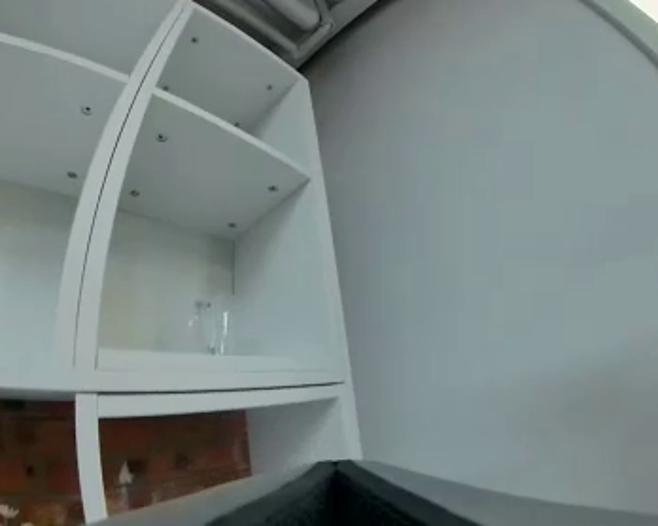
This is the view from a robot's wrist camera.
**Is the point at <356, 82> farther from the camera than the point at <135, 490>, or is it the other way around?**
The point at <356, 82>.

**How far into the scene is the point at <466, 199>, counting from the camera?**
Roughly 65.1 centimetres.

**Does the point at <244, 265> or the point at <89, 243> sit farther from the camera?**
The point at <244, 265>.

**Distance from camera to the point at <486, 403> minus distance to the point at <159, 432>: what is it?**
Roughly 10.0 centimetres.

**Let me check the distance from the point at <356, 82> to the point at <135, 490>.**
Roughly 136.0 centimetres.

